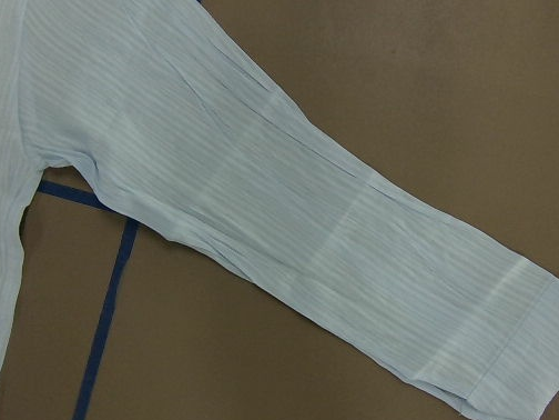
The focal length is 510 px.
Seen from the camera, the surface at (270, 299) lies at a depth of 384 millimeters.
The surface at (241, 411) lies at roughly 385 millimeters from the camera.
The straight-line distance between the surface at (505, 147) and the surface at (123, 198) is 286 millimeters.
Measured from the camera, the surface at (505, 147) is 370 millimeters away.
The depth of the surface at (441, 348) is 371 millimeters.
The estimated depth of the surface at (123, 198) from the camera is 392 millimeters.
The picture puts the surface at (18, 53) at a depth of 400 millimeters.
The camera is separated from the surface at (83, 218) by 397 millimeters.
